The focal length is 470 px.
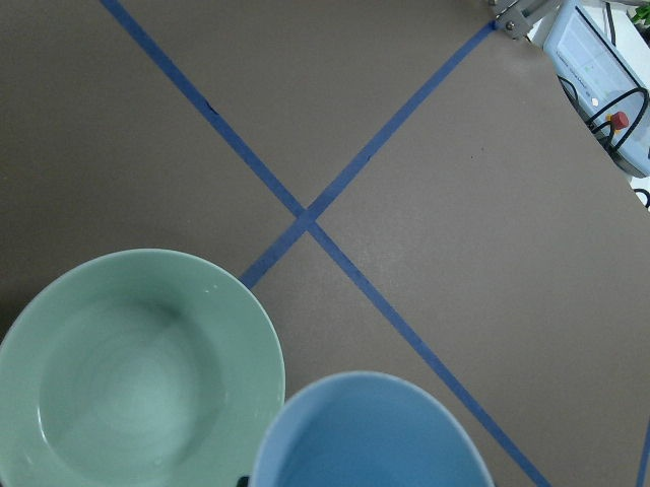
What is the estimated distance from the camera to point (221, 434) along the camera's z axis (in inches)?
9.24

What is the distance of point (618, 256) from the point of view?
1.688 ft

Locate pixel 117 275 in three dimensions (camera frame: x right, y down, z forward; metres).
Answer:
(-0.096, 0.016, 0.216)

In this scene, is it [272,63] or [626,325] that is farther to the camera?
[626,325]

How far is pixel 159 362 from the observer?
0.24 metres

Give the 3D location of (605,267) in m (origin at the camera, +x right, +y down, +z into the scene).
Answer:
(0.297, 0.027, 0.495)

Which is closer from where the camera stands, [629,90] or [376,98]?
[376,98]

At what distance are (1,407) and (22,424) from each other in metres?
0.02

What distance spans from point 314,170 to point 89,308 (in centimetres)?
17.2

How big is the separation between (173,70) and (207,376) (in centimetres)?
19.0

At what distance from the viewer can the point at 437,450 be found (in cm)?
16.7

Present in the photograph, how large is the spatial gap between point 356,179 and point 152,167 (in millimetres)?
146

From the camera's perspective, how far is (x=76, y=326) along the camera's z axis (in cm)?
22.0

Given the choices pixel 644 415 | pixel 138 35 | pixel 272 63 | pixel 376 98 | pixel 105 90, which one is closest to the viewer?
pixel 105 90

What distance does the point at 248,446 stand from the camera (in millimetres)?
222

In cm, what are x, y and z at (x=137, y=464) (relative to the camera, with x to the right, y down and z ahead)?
(-8.9, 10.6, 22.2)

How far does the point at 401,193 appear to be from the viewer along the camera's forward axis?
369 millimetres

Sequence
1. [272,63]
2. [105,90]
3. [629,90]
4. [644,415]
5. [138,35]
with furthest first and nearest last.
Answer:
[629,90] → [644,415] → [272,63] → [138,35] → [105,90]

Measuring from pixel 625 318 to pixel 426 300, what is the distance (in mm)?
276

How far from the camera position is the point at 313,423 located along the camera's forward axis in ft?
0.54

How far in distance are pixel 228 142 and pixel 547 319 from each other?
1.041 ft

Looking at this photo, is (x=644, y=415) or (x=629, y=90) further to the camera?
(x=629, y=90)

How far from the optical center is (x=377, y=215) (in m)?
0.35
